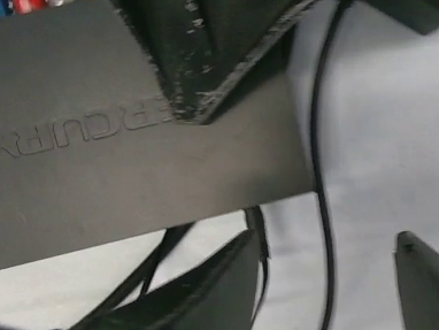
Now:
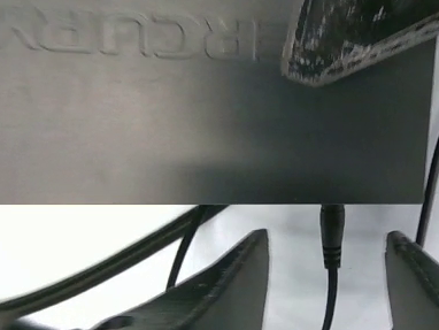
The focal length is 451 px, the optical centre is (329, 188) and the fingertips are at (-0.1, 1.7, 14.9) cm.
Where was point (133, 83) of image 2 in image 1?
[84, 161]
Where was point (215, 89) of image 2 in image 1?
[139, 149]
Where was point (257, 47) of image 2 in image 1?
[158, 113]
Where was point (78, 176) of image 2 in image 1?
[65, 233]
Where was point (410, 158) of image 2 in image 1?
[293, 154]
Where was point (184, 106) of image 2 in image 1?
[122, 166]
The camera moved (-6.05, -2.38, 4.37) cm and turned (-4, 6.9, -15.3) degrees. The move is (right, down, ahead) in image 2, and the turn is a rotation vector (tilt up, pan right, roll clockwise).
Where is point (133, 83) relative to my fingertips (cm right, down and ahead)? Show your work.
Same point in image 1: (84, 161)
Lens distortion: small
Without the rotation = (84, 161) rotated by (4, -6.9, 15.3) degrees = (28, 49)
Shift in x = 28 - 133 = -105 px
Pixels from centre = 28 - 329 = -301 px
Depth = (focal length · move right - pixels from centre · move ahead) / shift = (451 · (-6.05) - (-301) · 4.37) / (-105) = (-2728.55 - (-1315.37)) / (-105) = -1413.18 / (-105) = 13.5 cm
Right of the camera = (x - centre x) · depth / focal length = (133 - 329) · 13.5 / 451 = -5.9 cm
Down from the camera = (y - centre y) · depth / focal length = (83 - 188) · 13.5 / 451 = -3.1 cm
Offset = (right, down, depth) - fingertips = (-5.9, -3.1, 13.5) - (-0.1, 1.7, 14.9) = (-5.8, -4.8, -1.4) cm
Is that point where the fingertips would close? no
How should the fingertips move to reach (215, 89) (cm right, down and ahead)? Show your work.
Same point in image 1: (139, 149)
Lens distortion: small
Without the rotation = (139, 149) rotated by (4, -6.9, 15.3) degrees = (92, 54)
Shift in x = 92 - 215 = -123 px
Pixels from centre = 92 - 329 = -237 px
Depth = (focal length · move right - pixels from centre · move ahead) / shift = (451 · (-6.05) - (-237) · 4.37) / (-123) = (-2728.55 - (-1035.69)) / (-123) = -1692.86 / (-123) = 13.8 cm
Right of the camera = (x - centre x) · depth / focal length = (215 - 329) · 13.8 / 451 = -3.5 cm
Down from the camera = (y - centre y) · depth / focal length = (89 - 188) · 13.8 / 451 = -3.0 cm
Offset = (right, down, depth) - fingertips = (-3.5, -3.0, 13.8) - (-0.1, 1.7, 14.9) = (-3.4, -4.7, -1.1) cm
Is that point where the fingertips would close? no
